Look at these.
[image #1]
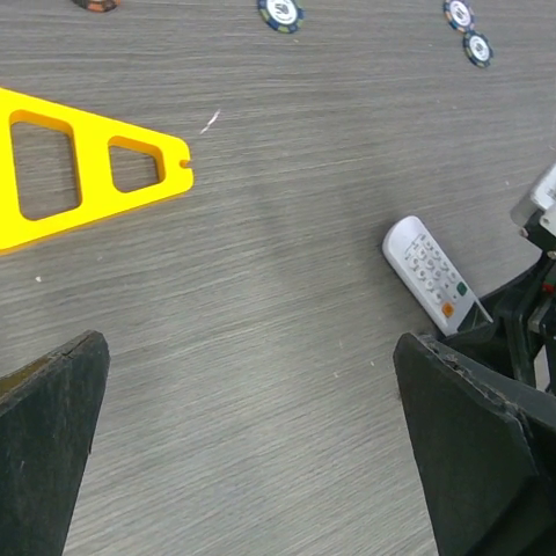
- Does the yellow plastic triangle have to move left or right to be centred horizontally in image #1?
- Right
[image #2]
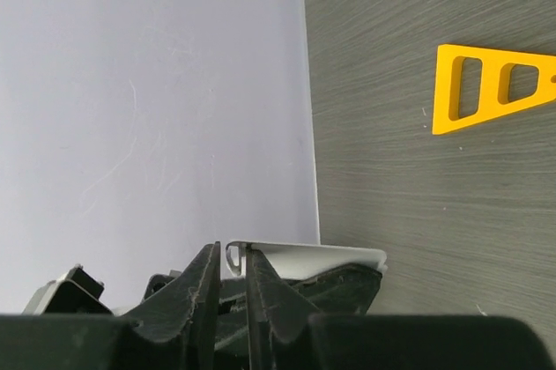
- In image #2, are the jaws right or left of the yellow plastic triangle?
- Left
